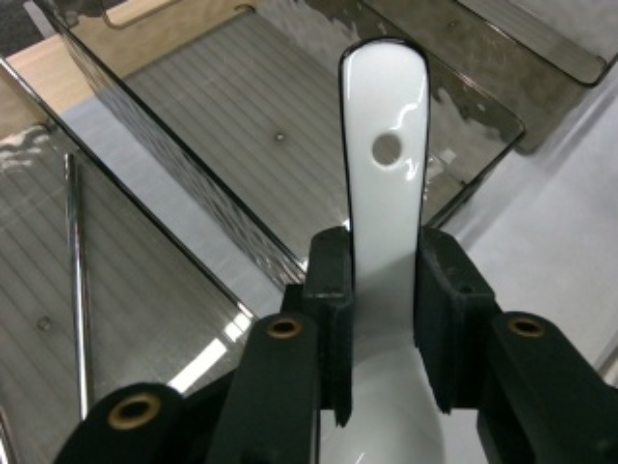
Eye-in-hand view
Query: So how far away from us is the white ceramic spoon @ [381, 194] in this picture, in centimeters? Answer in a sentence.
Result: Along the camera's viewing axis, the white ceramic spoon @ [381, 194] is 8.1 centimeters out.
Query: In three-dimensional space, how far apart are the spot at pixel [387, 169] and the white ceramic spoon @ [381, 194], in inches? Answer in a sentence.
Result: distance from the spot at pixel [387, 169] to the white ceramic spoon @ [381, 194] is roughly 0.2 inches
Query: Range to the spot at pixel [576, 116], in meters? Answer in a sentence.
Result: The z-distance from the camera to the spot at pixel [576, 116] is 0.328 meters.
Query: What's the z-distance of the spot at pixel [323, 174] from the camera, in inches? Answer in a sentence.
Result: The depth of the spot at pixel [323, 174] is 11.6 inches.
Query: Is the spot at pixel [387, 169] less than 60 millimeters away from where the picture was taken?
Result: No.
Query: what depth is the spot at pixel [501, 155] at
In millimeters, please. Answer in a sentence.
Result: The camera sees the spot at pixel [501, 155] at a depth of 214 millimeters.
